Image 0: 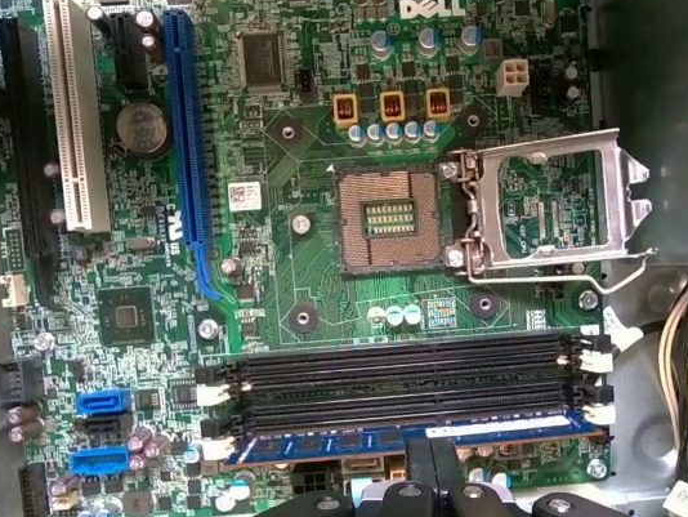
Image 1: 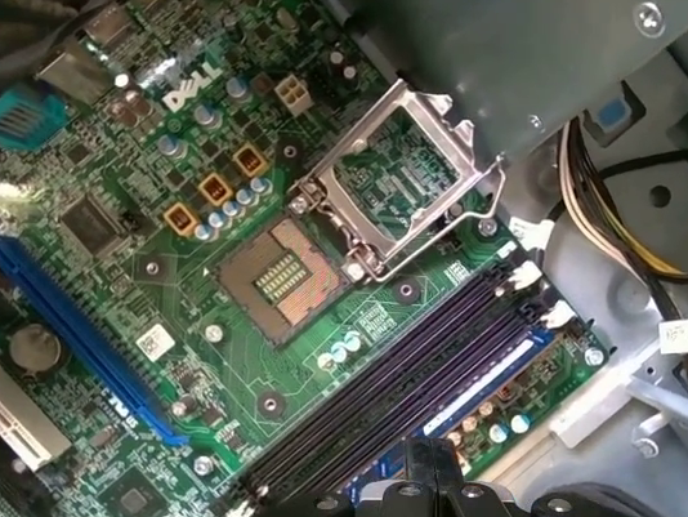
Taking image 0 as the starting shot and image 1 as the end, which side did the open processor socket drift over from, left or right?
right
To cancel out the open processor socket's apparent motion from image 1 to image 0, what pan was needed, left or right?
right
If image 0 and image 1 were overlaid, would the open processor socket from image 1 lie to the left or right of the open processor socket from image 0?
left
